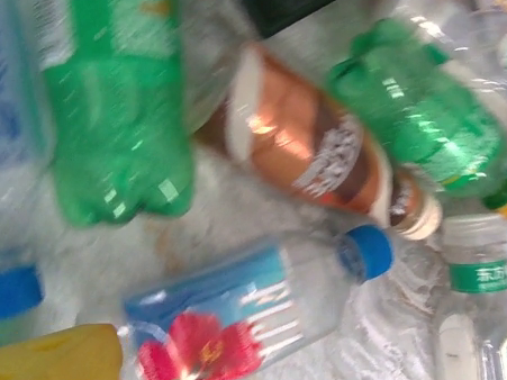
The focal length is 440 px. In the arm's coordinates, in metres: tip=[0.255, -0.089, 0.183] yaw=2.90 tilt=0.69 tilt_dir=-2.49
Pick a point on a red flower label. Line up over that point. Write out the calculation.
Red flower label: at (244, 310)
Going straight down, the gripper lands at: (195, 277)
Error right in the picture ~ 0.021 m
Error up in the picture ~ -0.015 m
Picture right, in the arm's axes = (cos(yaw), sin(yaw)) = (cos(2.90), sin(2.90)) = (-0.971, 0.239)
Picture up, in the arm's axes = (-sin(yaw), cos(yaw)) = (-0.239, -0.971)
Move = error right * picture right + error up * picture up = 0.021 * (-0.971, 0.239) + (-0.015) * (-0.239, -0.971) = (-0.017, 0.020) m
Target = tip + move = (0.255, -0.089) + (-0.017, 0.020) = (0.238, -0.069) m
Length of the move = sqrt((-0.017)**2 + 0.020**2) = 0.026 m
Lined up before moving (within 0.02 m)? 0.026 >= 0.02, so no
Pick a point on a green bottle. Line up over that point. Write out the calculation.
Green bottle: at (115, 102)
Going straight down, the gripper lands at: (195, 277)
Error right in the picture ~ -0.036 m
Error up in the picture ~ 0.076 m
Picture right, in the arm's axes = (cos(yaw), sin(yaw)) = (cos(2.90), sin(2.90)) = (-0.971, 0.239)
Picture up, in the arm's axes = (-sin(yaw), cos(yaw)) = (-0.239, -0.971)
Move = error right * picture right + error up * picture up = -0.036 * (-0.971, 0.239) + 0.076 * (-0.239, -0.971) = (0.017, -0.082) m
Target = tip + move = (0.255, -0.089) + (0.017, -0.082) = (0.272, -0.171) m
Length of the move = sqrt(0.017**2 + (-0.082)**2) = 0.084 m
Lined up before moving (within 0.02 m)? 0.084 >= 0.02, so no
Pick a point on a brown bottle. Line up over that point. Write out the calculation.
Brown bottle: at (306, 147)
Going straight down, the gripper lands at: (195, 277)
Error right in the picture ~ 0.048 m
Error up in the picture ~ 0.060 m
Picture right, in the arm's axes = (cos(yaw), sin(yaw)) = (cos(2.90), sin(2.90)) = (-0.971, 0.239)
Picture up, in the arm's axes = (-sin(yaw), cos(yaw)) = (-0.239, -0.971)
Move = error right * picture right + error up * picture up = 0.048 * (-0.971, 0.239) + 0.060 * (-0.239, -0.971) = (-0.061, -0.047) m
Target = tip + move = (0.255, -0.089) + (-0.061, -0.047) = (0.194, -0.136) m
Length of the move = sqrt((-0.061)**2 + (-0.047)**2) = 0.077 m
Lined up before moving (within 0.02 m)? 0.077 >= 0.02, so no
